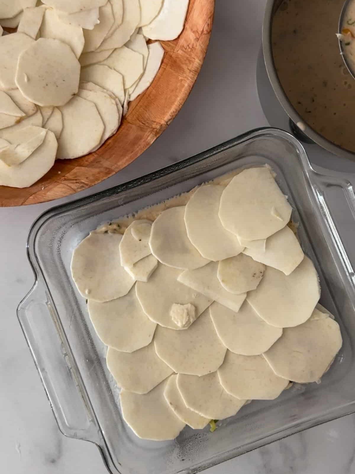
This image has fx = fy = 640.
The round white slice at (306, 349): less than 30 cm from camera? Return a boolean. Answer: false
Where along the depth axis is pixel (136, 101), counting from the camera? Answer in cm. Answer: 51.9
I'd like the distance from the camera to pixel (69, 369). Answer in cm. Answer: 53.5
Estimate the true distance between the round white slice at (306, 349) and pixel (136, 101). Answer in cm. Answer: 24.3
